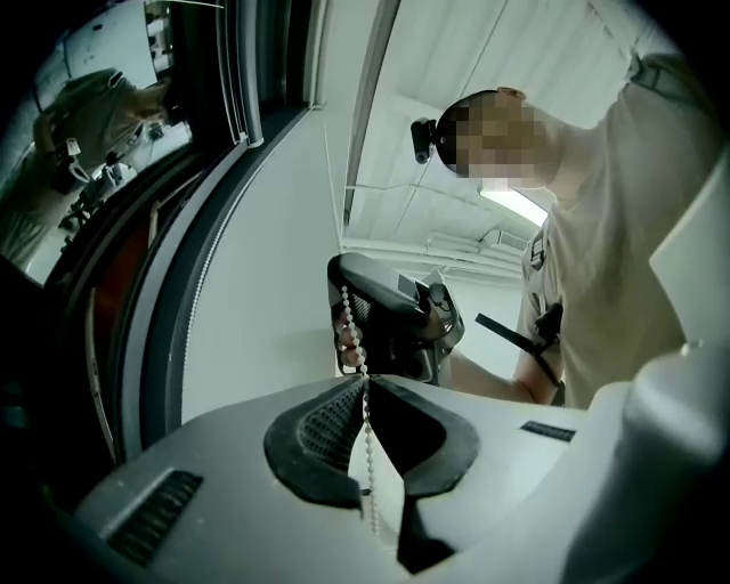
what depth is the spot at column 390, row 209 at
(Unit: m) Around 1.75 m.
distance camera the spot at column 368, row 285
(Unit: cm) Around 14 cm.
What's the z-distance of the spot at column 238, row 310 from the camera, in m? Around 0.23 m.
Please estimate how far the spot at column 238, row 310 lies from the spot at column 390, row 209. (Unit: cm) Around 183 cm.
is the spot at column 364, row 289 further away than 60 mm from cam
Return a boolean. True
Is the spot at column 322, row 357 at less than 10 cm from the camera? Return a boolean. False
